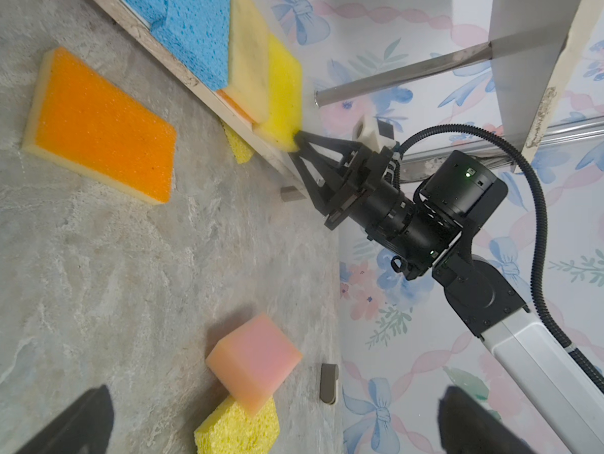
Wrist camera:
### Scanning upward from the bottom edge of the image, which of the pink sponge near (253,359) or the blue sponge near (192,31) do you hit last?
The blue sponge

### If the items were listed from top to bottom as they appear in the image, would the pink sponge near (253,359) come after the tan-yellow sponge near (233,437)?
No

